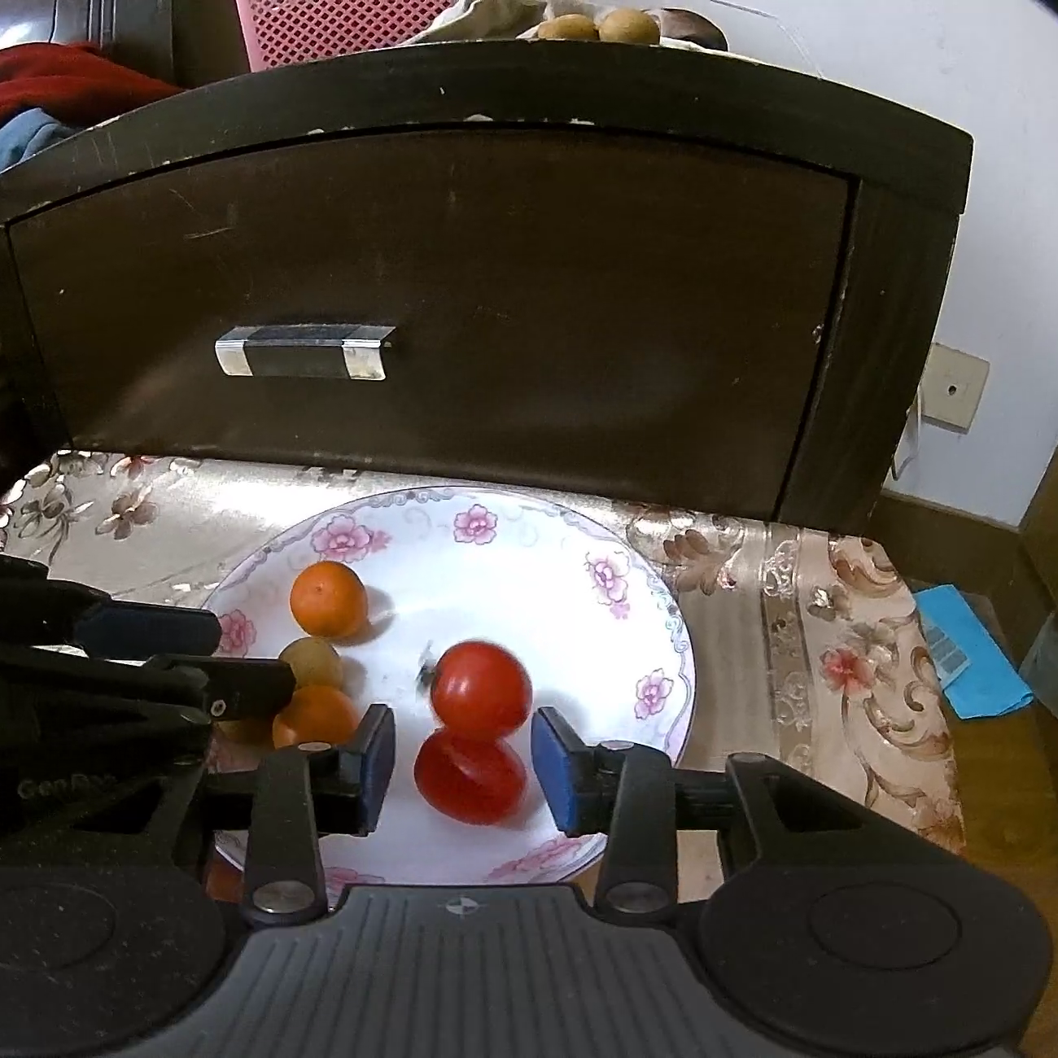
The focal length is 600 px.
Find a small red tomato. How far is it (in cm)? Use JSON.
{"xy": [469, 780], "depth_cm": 16.8}
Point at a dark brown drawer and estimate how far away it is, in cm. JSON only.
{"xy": [586, 299], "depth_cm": 22.1}
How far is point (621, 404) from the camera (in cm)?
24.8
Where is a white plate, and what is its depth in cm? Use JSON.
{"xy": [513, 570], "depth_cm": 25.4}
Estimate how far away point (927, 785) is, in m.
0.17
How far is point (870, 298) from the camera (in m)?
0.18
